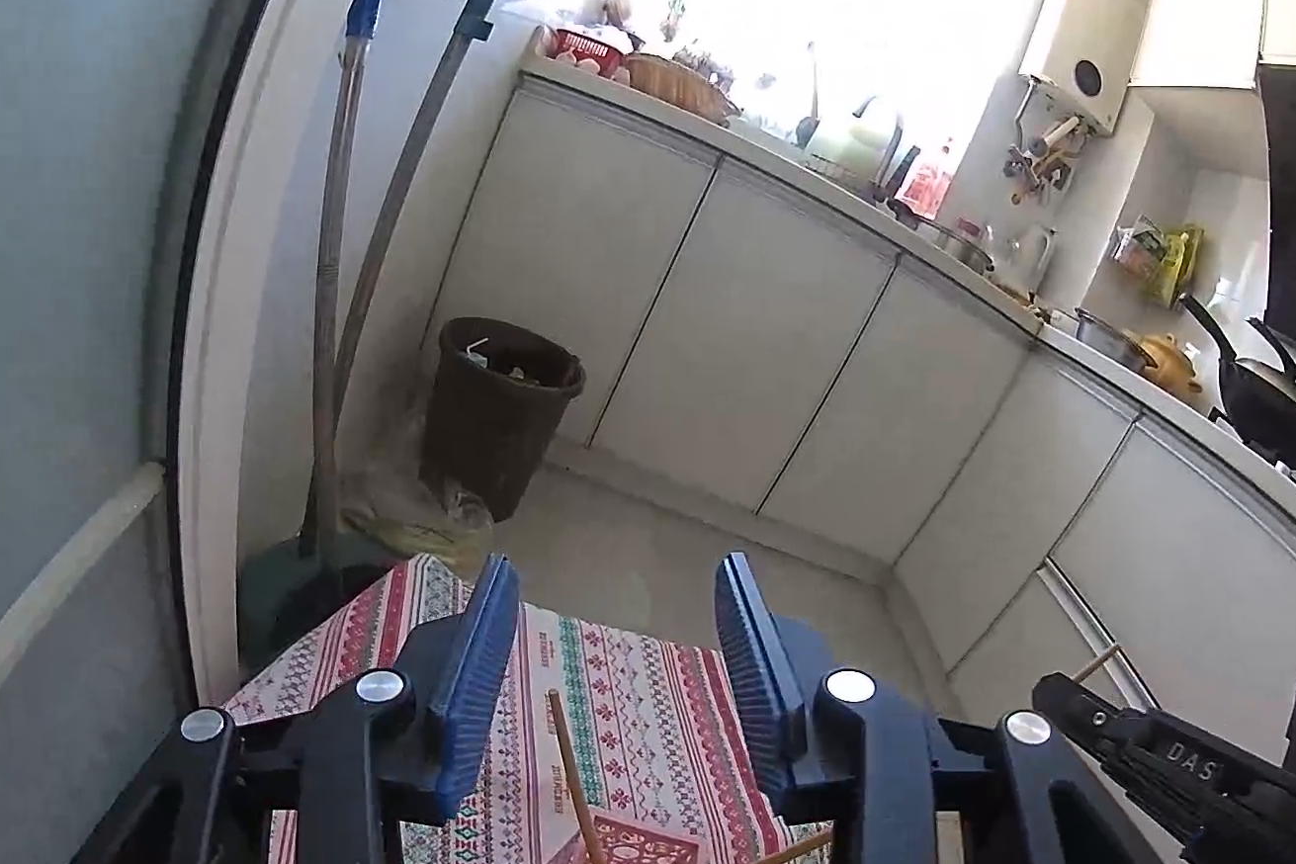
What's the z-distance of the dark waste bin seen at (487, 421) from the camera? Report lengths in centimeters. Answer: It's about 94.9 cm away.
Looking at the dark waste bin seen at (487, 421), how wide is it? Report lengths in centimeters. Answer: Approximately 21.6 cm.
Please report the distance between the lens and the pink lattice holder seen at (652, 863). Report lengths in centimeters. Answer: Its depth is about 30.0 cm.
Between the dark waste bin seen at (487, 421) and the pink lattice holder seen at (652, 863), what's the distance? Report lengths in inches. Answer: Estimated: 29.1 in.
